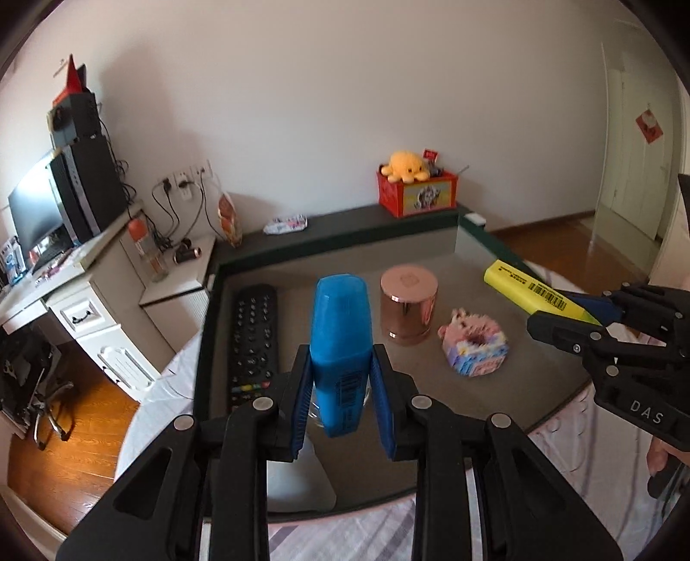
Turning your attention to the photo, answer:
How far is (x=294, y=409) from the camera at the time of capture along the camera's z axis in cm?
7.5

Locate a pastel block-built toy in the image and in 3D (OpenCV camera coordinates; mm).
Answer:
(475, 350), at (102, 49, 177)

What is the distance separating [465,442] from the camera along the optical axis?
61mm

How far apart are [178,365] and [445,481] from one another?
26.1 cm

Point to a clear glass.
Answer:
[366,398]

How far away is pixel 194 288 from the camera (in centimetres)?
83.9

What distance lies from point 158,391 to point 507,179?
1.904 metres

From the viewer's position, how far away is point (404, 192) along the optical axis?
1040 mm

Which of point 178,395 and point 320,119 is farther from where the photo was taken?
point 320,119

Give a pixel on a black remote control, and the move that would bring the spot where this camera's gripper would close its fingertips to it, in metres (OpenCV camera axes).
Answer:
(252, 341), offset (-0.075, 0.015, 0.090)

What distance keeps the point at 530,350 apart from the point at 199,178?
1212 millimetres

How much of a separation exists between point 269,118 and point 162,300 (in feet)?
2.738

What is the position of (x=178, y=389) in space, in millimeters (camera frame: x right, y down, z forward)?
(-148, 97, 201)

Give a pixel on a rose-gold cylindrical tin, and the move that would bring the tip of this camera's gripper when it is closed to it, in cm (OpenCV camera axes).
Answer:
[407,308], offset (5.1, -1.7, 6.1)

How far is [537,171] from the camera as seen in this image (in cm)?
138.6

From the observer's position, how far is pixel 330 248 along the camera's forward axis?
0.275 m

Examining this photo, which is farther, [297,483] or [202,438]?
[297,483]

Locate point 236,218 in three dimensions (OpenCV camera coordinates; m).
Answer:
(-0.439, -0.282, 1.059)

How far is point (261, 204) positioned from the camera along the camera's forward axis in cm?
112.8

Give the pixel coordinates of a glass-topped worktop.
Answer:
(345, 268)

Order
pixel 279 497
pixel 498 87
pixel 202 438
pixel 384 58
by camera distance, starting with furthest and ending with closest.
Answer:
pixel 498 87 → pixel 384 58 → pixel 279 497 → pixel 202 438

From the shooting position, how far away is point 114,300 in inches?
25.86
